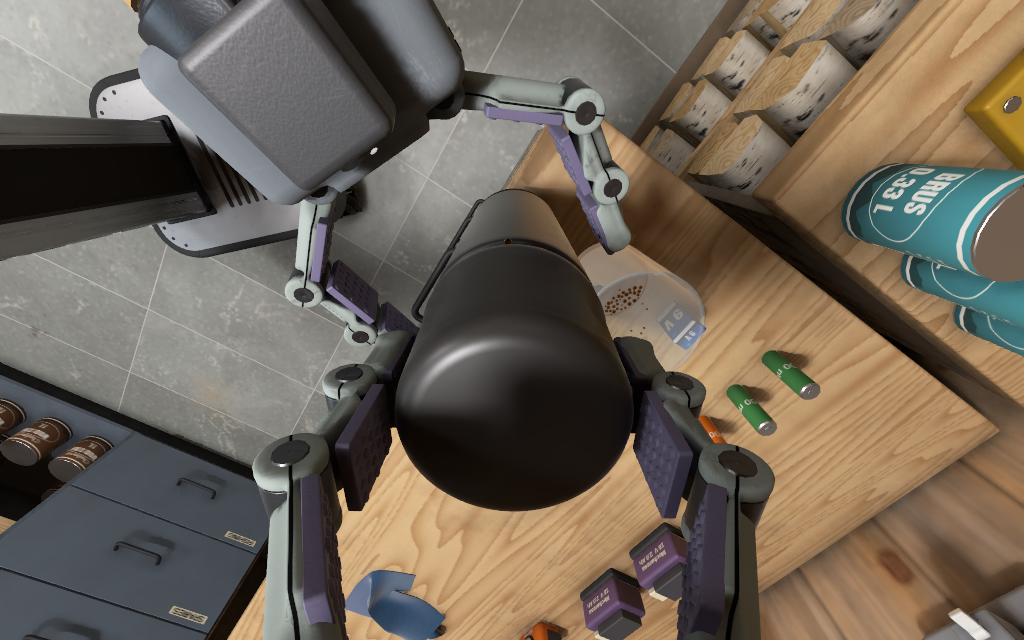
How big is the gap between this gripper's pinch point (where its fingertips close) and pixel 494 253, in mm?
46

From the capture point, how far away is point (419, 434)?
0.109 metres

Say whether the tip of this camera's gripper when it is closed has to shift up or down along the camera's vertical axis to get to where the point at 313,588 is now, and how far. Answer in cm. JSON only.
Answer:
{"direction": "down", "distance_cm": 2.2}

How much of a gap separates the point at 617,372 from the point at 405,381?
0.056 metres

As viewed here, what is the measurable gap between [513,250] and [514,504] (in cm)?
8.5

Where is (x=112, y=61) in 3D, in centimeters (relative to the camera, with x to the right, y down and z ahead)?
(-106.5, -68.9, 105.5)

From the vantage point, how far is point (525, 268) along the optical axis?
130mm

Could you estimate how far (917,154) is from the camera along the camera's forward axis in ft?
1.090

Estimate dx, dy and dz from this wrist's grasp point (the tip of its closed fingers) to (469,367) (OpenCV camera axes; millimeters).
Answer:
(-11, -9, -38)

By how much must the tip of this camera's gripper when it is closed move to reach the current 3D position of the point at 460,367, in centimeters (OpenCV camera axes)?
(-1.4, -0.9, -3.8)

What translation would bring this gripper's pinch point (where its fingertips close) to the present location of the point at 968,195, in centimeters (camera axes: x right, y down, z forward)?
(29.5, -10.1, 11.7)

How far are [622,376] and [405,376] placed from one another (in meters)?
0.058

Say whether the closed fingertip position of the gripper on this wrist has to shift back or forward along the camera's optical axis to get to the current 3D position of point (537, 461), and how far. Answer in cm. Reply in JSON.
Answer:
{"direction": "back", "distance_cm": 2.6}

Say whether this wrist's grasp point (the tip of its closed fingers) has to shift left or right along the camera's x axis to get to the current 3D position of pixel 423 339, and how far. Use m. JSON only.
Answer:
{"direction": "left", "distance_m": 0.025}

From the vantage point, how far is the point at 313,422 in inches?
61.15

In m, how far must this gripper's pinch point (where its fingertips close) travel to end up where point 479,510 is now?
0.437

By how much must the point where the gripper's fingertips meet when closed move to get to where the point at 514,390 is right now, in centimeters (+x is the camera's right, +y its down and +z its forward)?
(0.0, -0.2, -3.6)

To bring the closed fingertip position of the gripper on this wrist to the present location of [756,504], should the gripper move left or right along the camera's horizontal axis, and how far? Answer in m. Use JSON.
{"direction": "right", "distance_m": 0.051}

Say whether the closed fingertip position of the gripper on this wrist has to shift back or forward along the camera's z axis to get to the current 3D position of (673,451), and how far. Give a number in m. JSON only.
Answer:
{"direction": "back", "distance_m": 0.044}

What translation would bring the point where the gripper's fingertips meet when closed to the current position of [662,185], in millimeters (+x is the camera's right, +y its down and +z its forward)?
(130, -137, 205)
